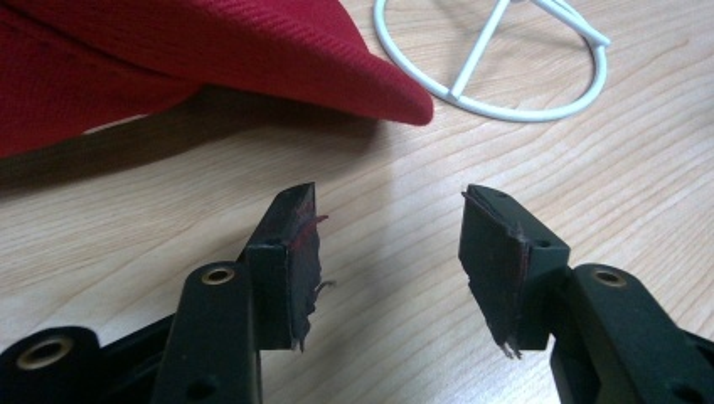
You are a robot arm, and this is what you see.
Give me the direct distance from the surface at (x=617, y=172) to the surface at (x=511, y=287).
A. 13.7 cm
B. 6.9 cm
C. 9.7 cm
A
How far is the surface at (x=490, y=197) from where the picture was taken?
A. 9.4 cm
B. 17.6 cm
A
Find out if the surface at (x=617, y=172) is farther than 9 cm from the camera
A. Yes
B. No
A
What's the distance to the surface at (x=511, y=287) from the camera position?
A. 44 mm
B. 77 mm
B
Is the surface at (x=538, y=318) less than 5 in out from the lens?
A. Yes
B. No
A
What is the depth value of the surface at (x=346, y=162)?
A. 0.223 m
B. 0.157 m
B
